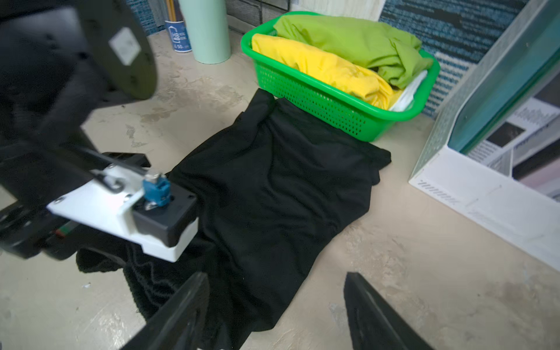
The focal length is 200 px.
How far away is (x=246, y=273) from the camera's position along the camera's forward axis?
0.262 m

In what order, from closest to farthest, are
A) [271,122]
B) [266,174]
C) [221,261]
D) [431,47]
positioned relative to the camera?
1. [221,261]
2. [266,174]
3. [271,122]
4. [431,47]

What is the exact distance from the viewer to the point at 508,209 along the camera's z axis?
27.7cm

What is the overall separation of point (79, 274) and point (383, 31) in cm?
61.2

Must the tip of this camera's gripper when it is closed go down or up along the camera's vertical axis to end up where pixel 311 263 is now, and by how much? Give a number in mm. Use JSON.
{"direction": "down", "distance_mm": 65}

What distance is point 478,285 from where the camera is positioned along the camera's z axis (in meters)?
0.271

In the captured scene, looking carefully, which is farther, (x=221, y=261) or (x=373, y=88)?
(x=373, y=88)

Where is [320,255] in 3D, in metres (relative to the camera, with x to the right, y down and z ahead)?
(0.062, 0.110, 0.281)

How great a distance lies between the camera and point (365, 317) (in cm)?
7.6

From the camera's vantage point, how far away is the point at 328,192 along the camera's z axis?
32.9 centimetres

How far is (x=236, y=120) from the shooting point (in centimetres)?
38.9

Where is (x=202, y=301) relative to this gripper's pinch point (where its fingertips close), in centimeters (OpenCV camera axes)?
(-3.5, 0.4, -0.5)

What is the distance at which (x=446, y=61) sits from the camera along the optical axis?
16.70 inches

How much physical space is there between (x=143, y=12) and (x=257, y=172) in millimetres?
679

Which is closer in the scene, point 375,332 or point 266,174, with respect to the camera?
point 375,332

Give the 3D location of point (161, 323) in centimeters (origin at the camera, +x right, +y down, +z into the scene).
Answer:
(-3.8, 4.5, 6.4)

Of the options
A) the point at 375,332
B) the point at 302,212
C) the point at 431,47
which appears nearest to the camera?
the point at 375,332

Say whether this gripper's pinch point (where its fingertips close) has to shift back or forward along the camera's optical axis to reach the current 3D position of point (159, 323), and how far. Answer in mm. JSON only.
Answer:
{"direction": "back", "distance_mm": 32}

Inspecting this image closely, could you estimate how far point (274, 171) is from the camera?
1.157 ft

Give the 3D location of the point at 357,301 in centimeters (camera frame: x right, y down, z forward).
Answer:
(3.4, 5.0, 8.2)

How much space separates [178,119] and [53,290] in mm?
307

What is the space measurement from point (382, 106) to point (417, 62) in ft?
0.274

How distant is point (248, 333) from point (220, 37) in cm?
59.0

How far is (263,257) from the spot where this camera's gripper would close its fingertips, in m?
0.189

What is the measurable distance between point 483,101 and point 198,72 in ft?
1.854

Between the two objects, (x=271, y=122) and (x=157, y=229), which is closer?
(x=157, y=229)

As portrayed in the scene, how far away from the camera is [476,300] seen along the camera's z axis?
261mm
